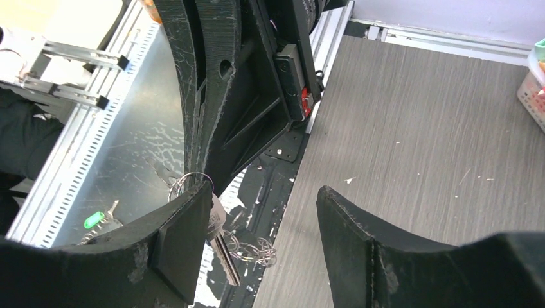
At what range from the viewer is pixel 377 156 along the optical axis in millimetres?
540

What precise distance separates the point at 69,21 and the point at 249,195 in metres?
1.233

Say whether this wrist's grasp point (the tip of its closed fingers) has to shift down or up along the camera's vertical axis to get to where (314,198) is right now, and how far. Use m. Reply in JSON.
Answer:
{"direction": "down", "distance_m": 0.062}

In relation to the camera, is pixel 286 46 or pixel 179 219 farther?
pixel 286 46

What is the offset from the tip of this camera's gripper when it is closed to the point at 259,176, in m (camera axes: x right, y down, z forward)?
(-0.017, 0.021, 0.417)

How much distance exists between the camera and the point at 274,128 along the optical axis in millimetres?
180

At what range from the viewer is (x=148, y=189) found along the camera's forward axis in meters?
0.603

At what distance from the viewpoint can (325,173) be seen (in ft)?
1.800

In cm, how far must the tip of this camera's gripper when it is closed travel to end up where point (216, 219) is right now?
3.7

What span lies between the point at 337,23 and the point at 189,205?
2.129 feet

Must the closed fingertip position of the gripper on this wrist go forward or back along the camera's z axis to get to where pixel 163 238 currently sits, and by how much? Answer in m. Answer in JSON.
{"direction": "back", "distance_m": 0.067}

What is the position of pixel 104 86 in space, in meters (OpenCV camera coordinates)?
(-0.420, -0.180, 0.703)

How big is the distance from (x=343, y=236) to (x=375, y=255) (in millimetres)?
28

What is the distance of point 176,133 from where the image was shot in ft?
2.064

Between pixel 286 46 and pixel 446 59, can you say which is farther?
pixel 446 59

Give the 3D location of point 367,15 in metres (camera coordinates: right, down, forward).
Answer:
(0.233, -0.334, 0.650)

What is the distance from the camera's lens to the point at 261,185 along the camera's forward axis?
56.3cm

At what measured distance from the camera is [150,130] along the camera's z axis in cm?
64.3

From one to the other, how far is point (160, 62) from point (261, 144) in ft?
2.049

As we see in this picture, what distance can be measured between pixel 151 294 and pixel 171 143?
23.06 inches

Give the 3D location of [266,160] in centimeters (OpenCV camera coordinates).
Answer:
(-0.5, 0.7, 57.3)

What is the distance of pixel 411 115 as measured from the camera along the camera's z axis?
550 millimetres

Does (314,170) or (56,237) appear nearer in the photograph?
(314,170)

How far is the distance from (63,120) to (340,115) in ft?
2.380

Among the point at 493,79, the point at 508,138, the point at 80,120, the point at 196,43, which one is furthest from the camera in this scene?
the point at 80,120

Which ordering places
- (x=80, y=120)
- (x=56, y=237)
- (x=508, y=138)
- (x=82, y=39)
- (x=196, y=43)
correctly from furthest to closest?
(x=82, y=39) > (x=80, y=120) > (x=56, y=237) > (x=508, y=138) > (x=196, y=43)

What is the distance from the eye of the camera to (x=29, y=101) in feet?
2.473
